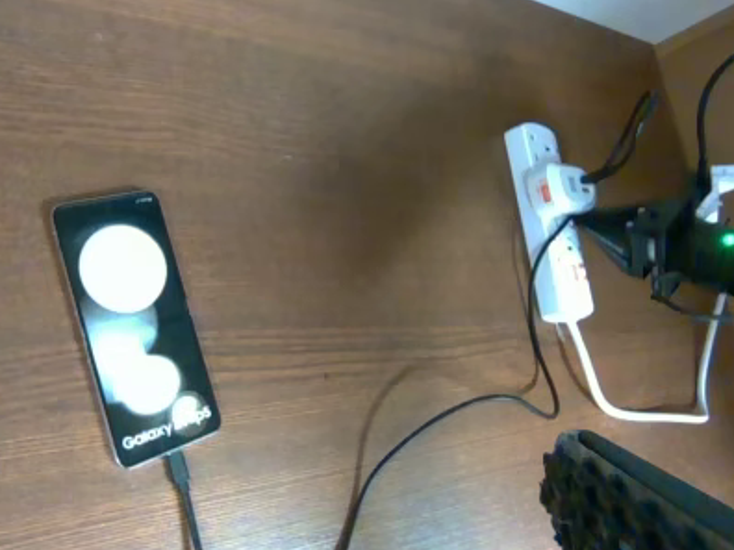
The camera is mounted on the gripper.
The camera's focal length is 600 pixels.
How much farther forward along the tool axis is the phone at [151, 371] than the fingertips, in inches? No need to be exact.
9 inches
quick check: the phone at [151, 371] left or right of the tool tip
left
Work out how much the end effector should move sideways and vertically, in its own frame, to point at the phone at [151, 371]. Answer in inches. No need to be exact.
left 3 inches, down 6 inches
